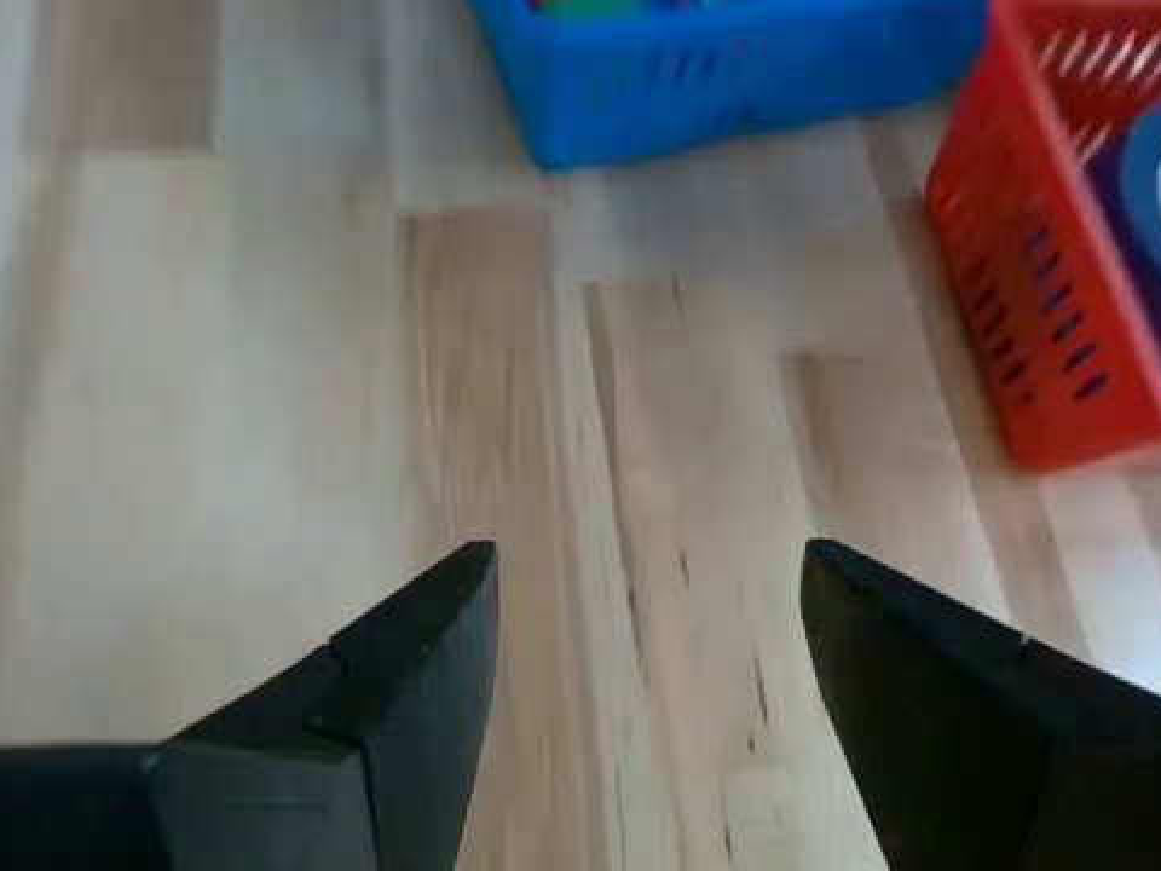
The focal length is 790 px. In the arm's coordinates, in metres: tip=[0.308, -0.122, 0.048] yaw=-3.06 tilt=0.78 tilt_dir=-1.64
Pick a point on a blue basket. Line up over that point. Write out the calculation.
Blue basket: pixel (634, 85)
Where the gripper would land: (594, 640)
Offset right in the picture ≈ 0.004 m
Offset up in the picture ≈ 0.119 m
Picture right, in the arm's axes = (cos(yaw), sin(yaw)) = (cos(-3.06), sin(-3.06)) = (-0.997, -0.082)
Picture up, in the arm's axes = (-sin(yaw), cos(yaw)) = (0.082, -0.997)
Move = offset right × picture right + offset up × picture up = 0.004 × (-0.997, -0.082) + 0.119 × (0.082, -0.997) = (0.006, -0.119) m
Goal = tip + move = (0.308, -0.122) + (0.006, -0.119) = (0.314, -0.241) m
Distance to move = √(0.006² + (-0.119)²) = 0.119 m
Lined up to begin with (within 0.02 m)? 0.119 ≥ 0.02, so no
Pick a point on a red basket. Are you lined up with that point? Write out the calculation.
Red basket: pixel (1087, 61)
Where the gripper would land: (594, 640)
Offset right in the picture ≈ 0.118 m
Offset up in the picture ≈ 0.137 m
Picture right, in the arm's axes = (cos(yaw), sin(yaw)) = (cos(-3.06), sin(-3.06)) = (-0.997, -0.082)
Picture up, in the arm's axes = (-sin(yaw), cos(yaw)) = (0.082, -0.997)
Move = offset right × picture right + offset up × picture up = 0.118 × (-0.997, -0.082) + 0.137 × (0.082, -0.997) = (-0.106, -0.146) m
Goal = tip + move = (0.308, -0.122) + (-0.106, -0.146) = (0.202, -0.268) m
Distance to move = √((-0.106)² + (-0.146)²) = 0.180 m
Lined up (within 0.02 m)? 0.180 ≥ 0.02, so no
